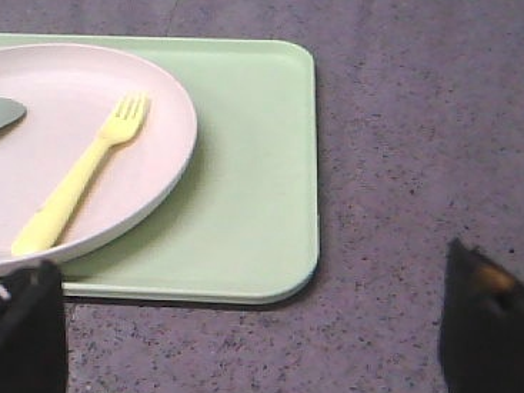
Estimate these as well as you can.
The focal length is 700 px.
If the camera swivels sideways, in which direction, right or left, is the cream plate seen at (70, 85) lost before it is ever centred? Right
One statement says the cream plate seen at (70, 85) is right of the image centre; another says it is left. Which should be rejected, the first or the second? The first
